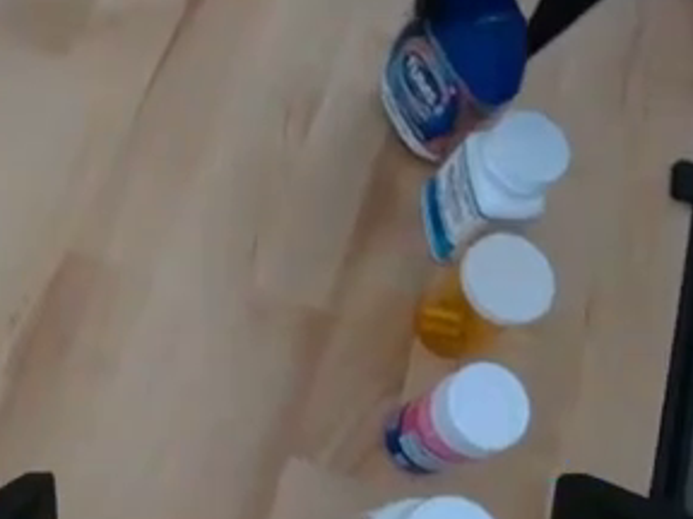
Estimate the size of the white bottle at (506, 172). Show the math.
Real span ≈ 8.5 cm
Opposite edges: (424, 215), (565, 142)
Apparent span = sqrt((565 - 424)^2 + (215 - 142)^2) = 159 px
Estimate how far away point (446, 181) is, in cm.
41.6
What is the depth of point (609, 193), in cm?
48.1
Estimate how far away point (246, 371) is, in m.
0.40
